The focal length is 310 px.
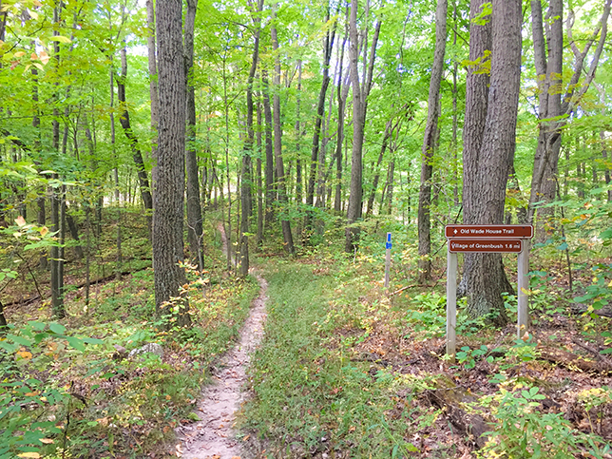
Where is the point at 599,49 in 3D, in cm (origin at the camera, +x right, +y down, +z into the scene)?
(862, -528, 923)

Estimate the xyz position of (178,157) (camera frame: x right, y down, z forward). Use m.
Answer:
(-2.61, -1.47, 6.41)

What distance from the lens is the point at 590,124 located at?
12.3 feet

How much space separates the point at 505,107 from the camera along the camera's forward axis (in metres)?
5.02

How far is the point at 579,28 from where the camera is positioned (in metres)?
15.2

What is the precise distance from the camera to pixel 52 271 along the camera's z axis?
8.91m

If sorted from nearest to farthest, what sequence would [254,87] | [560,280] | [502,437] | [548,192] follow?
[502,437]
[560,280]
[548,192]
[254,87]

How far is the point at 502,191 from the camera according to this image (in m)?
5.12

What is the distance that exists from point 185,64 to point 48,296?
10568 mm

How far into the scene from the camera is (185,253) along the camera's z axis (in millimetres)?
15672

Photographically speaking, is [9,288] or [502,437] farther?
[9,288]

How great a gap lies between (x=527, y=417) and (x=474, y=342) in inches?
85.2

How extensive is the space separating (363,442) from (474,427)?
44.6 inches

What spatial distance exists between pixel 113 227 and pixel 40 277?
6822mm

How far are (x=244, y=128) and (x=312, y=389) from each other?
10354 mm

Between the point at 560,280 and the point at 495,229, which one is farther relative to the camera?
the point at 560,280

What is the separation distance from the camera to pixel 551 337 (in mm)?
3795

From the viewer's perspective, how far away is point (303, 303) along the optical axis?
9.06 m

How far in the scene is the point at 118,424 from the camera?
3.64 m

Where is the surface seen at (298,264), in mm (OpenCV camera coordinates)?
(-328, 1618, 14445)

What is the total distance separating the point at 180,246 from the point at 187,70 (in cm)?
611

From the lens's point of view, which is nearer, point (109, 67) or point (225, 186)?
point (109, 67)

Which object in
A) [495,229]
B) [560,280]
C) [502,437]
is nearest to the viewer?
[502,437]
